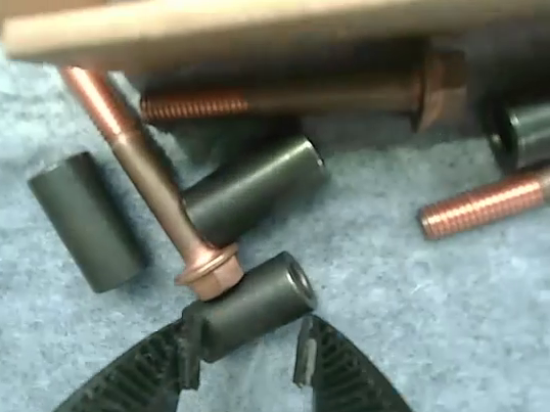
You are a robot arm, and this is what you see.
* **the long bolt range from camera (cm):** 12
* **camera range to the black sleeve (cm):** 12
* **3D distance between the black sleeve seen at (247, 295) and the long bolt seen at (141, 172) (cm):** 4
